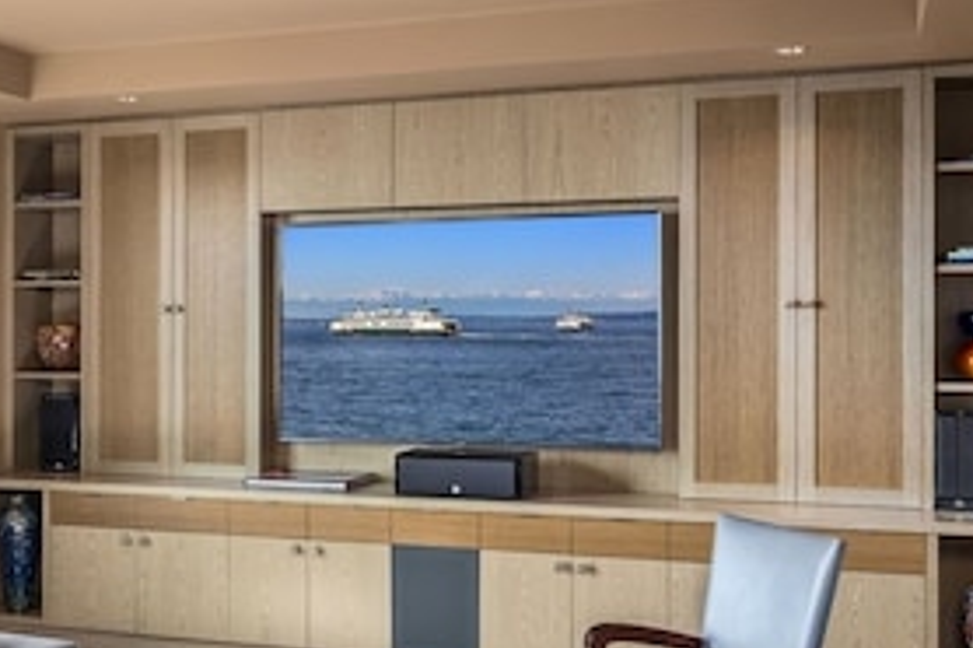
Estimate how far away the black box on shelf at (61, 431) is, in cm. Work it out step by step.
Edges: (58, 391), (59, 473)
Actual span ≈ 38.8 cm
Span in the image = √((59 - 58)² + (473 - 391)²) = 82 px
Focal length ≈ 1250 px
Distance from the camera = focal length · actual span / span in the image = 1250 · 38.8 / 82 = 591.5 cm
